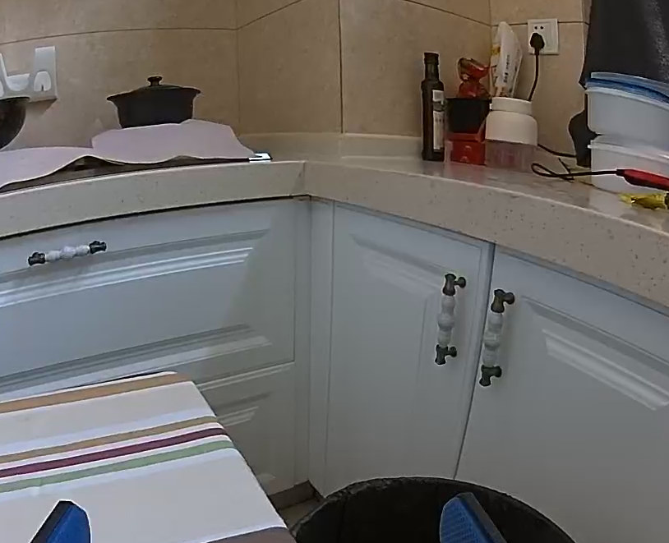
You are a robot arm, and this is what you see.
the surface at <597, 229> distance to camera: 42.2cm
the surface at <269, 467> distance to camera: 100.1cm
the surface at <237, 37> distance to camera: 128.9cm
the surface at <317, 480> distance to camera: 102.6cm
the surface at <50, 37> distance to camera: 102.2cm
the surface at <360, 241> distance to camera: 78.7cm
